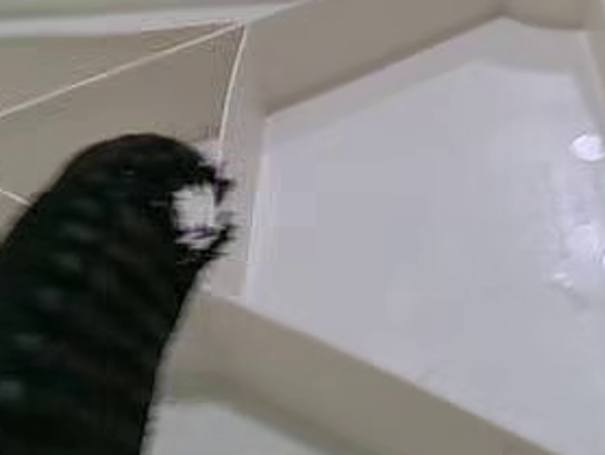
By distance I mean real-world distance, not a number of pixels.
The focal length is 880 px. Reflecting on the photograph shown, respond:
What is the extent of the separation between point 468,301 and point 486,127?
0.235 ft

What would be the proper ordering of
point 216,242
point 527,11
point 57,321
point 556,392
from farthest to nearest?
1. point 527,11
2. point 556,392
3. point 216,242
4. point 57,321

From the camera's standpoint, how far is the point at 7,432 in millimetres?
65

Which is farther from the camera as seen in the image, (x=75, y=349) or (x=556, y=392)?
(x=556, y=392)

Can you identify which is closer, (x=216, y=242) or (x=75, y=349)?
(x=75, y=349)

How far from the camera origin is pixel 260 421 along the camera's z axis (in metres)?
0.20

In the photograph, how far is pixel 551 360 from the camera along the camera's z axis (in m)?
0.20

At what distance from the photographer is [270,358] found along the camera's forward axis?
19.4 cm

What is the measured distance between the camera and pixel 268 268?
233mm

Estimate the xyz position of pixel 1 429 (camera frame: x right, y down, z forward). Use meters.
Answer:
(-0.020, 0.014, 0.064)

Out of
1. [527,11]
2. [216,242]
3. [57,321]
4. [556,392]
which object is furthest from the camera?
[527,11]

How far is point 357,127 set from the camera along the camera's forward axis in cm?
27.4

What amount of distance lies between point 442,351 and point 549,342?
2.5cm

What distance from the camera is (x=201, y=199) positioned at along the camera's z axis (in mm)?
99

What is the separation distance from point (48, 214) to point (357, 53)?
211 mm

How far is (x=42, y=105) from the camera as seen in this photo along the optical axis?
25.0 centimetres

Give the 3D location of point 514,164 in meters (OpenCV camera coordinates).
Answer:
(0.062, -0.018, 0.255)

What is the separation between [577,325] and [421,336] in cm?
3.8

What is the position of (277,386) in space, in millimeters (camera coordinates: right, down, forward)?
(-5, 34, 197)

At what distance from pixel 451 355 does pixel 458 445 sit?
32 mm

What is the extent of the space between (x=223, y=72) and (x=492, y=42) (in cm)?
9.6

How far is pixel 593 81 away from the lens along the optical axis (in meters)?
0.28

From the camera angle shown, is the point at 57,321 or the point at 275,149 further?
the point at 275,149
